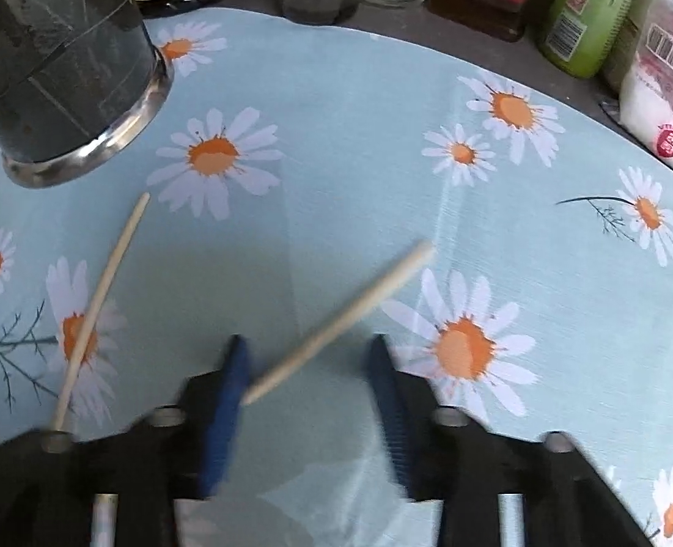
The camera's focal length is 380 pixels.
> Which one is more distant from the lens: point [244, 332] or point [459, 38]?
point [459, 38]
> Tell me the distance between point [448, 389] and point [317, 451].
approx. 2.0 inches
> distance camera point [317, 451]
approx. 4.6 inches
